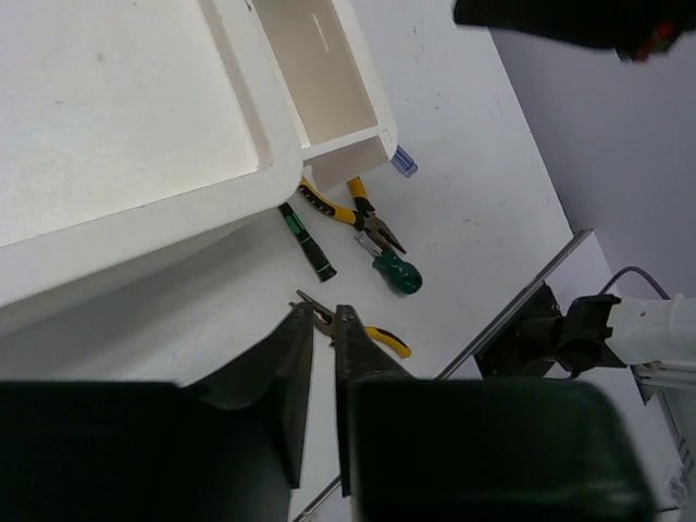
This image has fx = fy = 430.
Increasing the gripper's distance from the thin dark-green screwdriver located at (312, 250) requires a lateral move to the right.
To get to the spot where the yellow-handled pliers located at (324, 318) is, the thin dark-green screwdriver located at (312, 250) should go, by the camera's axes, 1.2 cm right, 7.1 cm down and 0.5 cm forward.
